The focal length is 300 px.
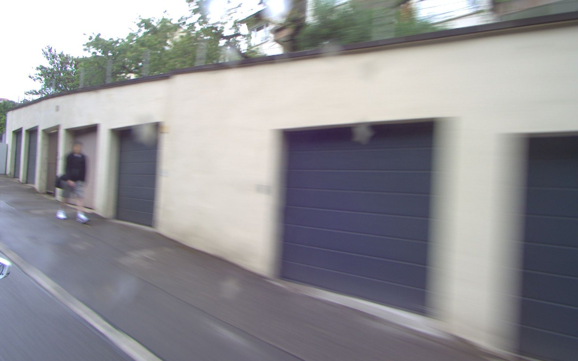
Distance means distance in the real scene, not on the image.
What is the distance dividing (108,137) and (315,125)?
6.15 m

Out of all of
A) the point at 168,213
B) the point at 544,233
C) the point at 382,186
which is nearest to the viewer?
the point at 544,233

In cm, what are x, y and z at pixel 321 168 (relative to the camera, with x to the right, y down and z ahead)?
(45, -29, 434)

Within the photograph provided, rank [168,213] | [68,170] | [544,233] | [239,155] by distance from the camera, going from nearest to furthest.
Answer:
[544,233]
[239,155]
[168,213]
[68,170]

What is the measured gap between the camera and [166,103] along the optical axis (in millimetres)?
6177

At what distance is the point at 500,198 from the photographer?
3.09m

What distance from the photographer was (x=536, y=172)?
10.3 ft

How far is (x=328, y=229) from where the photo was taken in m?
4.27

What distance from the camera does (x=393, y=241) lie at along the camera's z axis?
12.3ft

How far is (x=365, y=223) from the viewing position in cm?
395

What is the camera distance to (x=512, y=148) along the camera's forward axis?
9.97ft

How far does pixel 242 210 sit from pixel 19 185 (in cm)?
1246

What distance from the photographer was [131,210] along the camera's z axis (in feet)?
24.0

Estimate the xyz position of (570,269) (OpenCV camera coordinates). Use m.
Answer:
(2.75, 0.77, 2.92)

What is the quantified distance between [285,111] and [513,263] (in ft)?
11.1

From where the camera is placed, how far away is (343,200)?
163 inches

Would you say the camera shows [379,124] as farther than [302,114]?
No

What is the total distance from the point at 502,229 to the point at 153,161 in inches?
258

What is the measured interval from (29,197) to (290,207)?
997cm

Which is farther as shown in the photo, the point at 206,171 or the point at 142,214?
the point at 142,214

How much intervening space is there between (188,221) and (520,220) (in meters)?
5.01

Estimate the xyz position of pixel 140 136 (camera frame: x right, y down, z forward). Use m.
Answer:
(-3.63, -1.20, 7.18)

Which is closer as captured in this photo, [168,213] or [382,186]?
[382,186]
